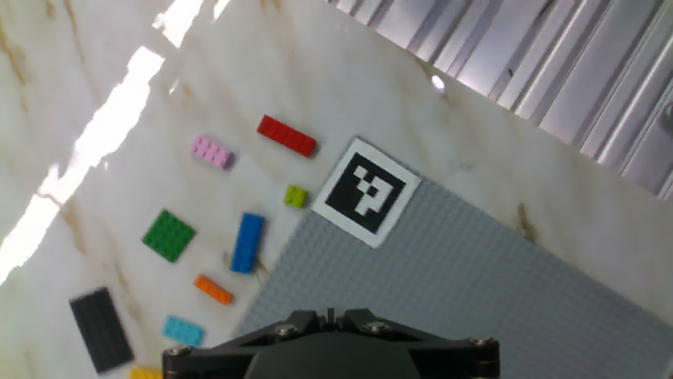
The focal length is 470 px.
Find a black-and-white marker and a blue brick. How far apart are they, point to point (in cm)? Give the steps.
Black-and-white marker: pixel (363, 199), depth ~ 39.7 cm
Blue brick: pixel (250, 222), depth ~ 39.2 cm
Offset in the image plane ~ 9.5 cm
Depth offset = 39.7 - 39.2 = 0.5 cm
Total distance = sqrt(offset in the image plane**2 + depth offset**2) = sqrt(9.5**2 + 0.5**2) = 9.5 cm
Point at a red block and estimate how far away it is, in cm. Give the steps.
Location: (271, 130)
Edge pixels: (261, 123), (313, 149)
Apparent span = sqrt((313 - 261)**2 + (149 - 123)**2) = 58 px
Physical span ~ 4.8 cm
Depth = focal length * physical span / apparent span = 470 * 4.8 / 58 = 38.9 cm
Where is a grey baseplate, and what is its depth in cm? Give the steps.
Location: (456, 278)
Edge pixels: (285, 248), (637, 307)
Apparent span = sqrt((637 - 285)**2 + (307 - 248)**2) = 357 px
Physical span ~ 29.4 cm
Depth = focal length * physical span / apparent span = 470 * 29.4 / 357 = 38.7 cm
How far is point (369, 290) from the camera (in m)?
0.394
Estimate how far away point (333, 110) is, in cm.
40.4
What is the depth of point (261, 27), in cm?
40.8
